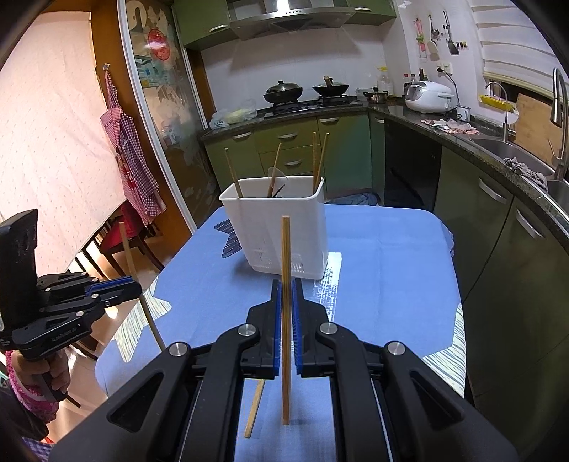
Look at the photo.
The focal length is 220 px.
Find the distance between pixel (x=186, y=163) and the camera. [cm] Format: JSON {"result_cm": 131.7}
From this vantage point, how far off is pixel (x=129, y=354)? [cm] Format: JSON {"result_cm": 28.2}
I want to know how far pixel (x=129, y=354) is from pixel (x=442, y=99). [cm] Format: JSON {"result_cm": 171.9}
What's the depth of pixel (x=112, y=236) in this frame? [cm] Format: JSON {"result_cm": 132.6}
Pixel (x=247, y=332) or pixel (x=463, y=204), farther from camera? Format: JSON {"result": "pixel (x=463, y=204)"}
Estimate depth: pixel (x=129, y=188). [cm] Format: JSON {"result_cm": 103.8}
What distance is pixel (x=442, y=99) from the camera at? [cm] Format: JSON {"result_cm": 86.0}
